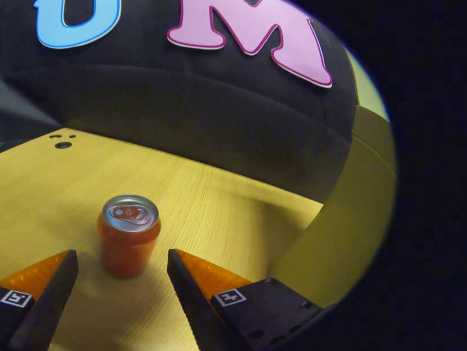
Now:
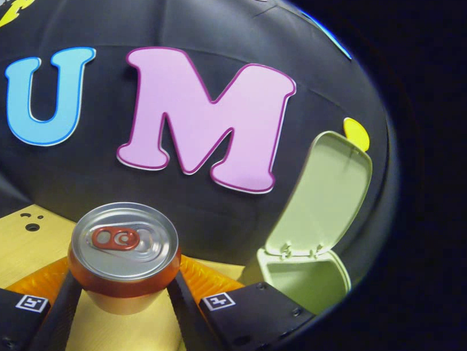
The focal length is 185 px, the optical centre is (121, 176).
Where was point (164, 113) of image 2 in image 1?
[210, 6]
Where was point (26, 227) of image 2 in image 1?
[56, 145]
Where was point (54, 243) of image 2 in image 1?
[87, 157]
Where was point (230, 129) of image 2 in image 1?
[276, 25]
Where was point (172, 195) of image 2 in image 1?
[233, 80]
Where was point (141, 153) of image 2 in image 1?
[195, 34]
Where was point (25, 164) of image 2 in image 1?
[57, 74]
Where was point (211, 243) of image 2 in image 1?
[274, 152]
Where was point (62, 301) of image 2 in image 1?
on the gripper
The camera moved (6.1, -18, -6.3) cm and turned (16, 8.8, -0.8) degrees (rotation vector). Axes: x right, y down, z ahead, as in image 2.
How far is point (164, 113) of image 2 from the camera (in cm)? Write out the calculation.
Same point in image 1: (210, 6)
Lens distortion: too large to triangulate
Depth ≈ 34.0 cm
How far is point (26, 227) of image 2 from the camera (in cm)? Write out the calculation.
Same point in image 1: (56, 145)
Lens distortion: too large to triangulate
Depth ≈ 62.2 cm
